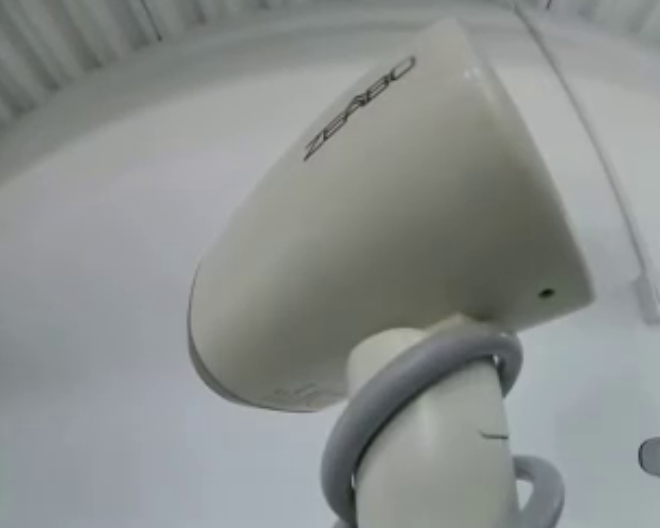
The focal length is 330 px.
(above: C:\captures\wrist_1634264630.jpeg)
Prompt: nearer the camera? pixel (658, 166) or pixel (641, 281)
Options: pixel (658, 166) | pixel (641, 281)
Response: pixel (641, 281)

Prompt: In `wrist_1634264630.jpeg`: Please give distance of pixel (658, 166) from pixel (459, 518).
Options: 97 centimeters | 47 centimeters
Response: 97 centimeters

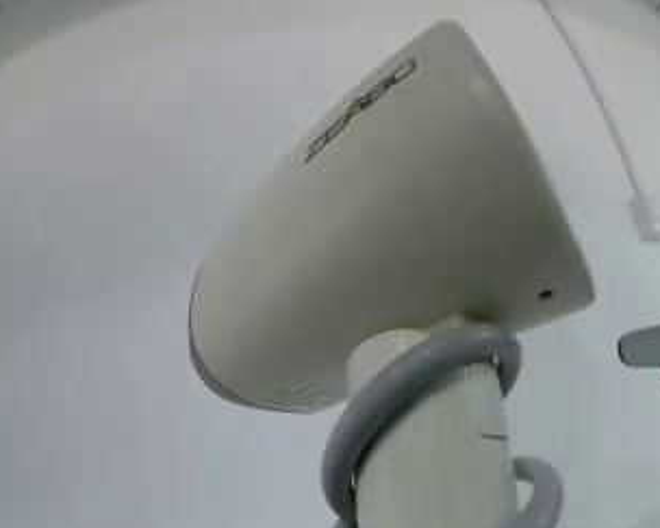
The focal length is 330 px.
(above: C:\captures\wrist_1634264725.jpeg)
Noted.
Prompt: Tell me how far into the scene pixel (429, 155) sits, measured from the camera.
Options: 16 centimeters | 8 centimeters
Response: 8 centimeters

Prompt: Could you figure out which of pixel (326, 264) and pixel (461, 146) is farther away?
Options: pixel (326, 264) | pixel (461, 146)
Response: pixel (326, 264)

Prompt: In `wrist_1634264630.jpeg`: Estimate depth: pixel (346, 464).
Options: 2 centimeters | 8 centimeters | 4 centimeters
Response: 8 centimeters

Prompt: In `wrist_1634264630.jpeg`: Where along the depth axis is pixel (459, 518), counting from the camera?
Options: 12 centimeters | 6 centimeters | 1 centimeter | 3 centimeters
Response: 6 centimeters

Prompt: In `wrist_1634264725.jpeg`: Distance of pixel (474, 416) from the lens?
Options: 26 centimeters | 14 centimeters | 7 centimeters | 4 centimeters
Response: 7 centimeters

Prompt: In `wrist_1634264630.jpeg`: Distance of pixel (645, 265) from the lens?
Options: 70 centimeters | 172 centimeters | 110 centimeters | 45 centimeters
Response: 45 centimeters

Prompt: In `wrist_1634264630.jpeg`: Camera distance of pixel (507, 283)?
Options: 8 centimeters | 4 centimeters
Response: 8 centimeters

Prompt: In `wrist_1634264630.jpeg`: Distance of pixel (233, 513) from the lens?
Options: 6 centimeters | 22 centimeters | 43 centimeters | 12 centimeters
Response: 43 centimeters

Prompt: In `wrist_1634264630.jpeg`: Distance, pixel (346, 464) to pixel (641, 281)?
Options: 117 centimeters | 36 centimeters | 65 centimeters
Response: 65 centimeters

